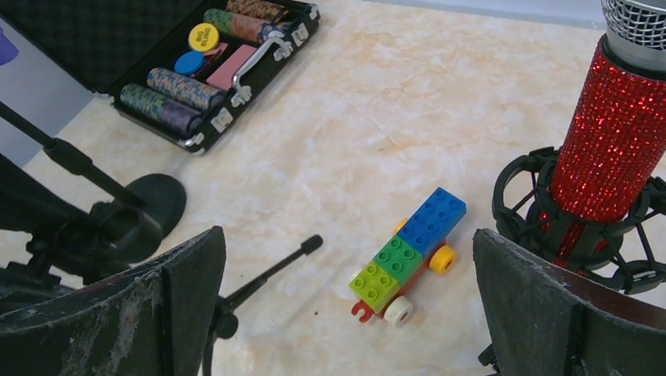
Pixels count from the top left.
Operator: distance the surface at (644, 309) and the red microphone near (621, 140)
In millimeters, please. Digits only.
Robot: 106
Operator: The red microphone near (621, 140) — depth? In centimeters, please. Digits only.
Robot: 15.5
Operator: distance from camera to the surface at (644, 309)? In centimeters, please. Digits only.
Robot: 7.4
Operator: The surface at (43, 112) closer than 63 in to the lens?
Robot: yes
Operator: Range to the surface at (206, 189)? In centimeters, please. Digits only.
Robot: 54.3
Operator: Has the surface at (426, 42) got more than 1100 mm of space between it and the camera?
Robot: no
